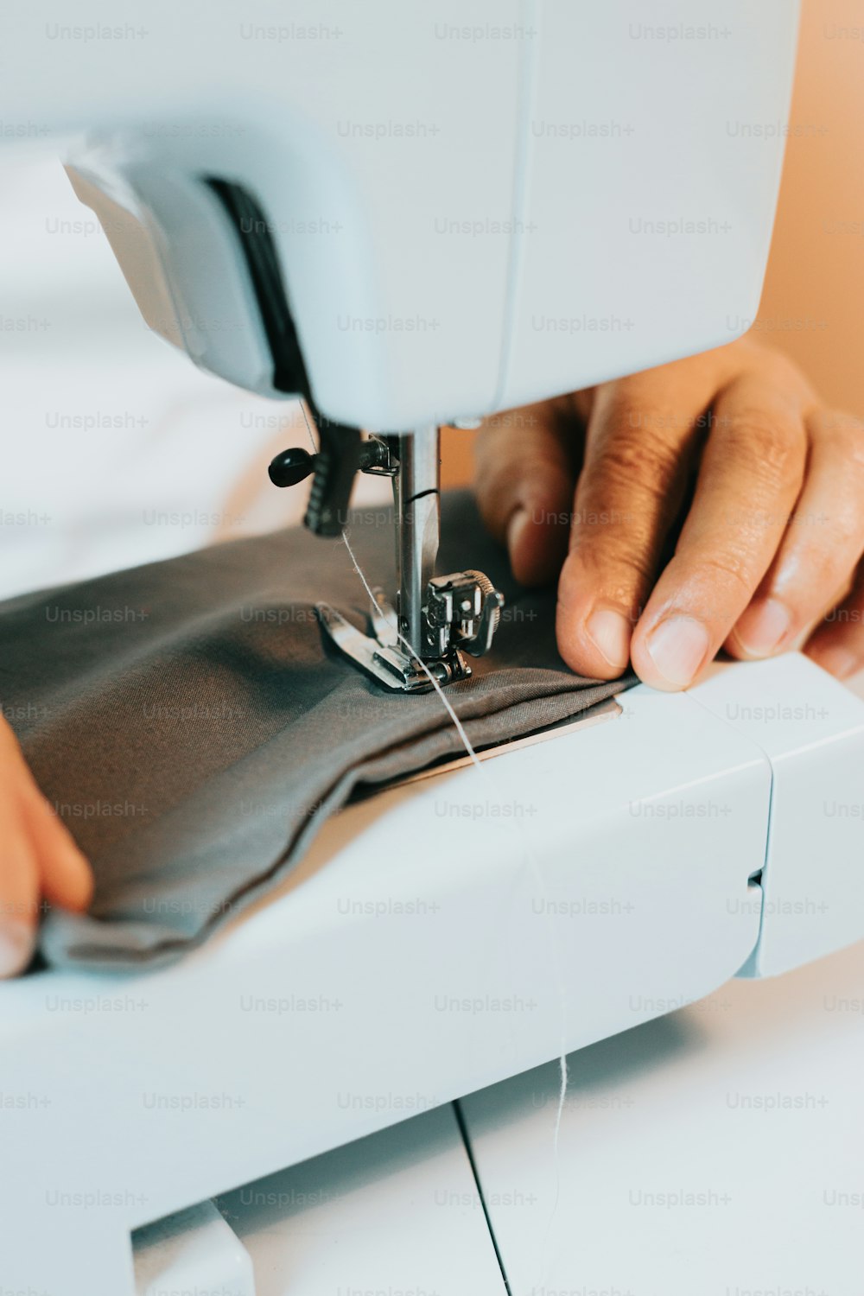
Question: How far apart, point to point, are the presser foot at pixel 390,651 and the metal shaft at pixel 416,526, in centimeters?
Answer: about 2.8 cm

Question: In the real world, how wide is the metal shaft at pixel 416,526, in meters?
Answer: about 0.008 m

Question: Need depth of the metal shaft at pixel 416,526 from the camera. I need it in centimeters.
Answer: about 36.4 cm

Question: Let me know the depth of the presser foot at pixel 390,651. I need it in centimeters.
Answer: about 37.7 cm

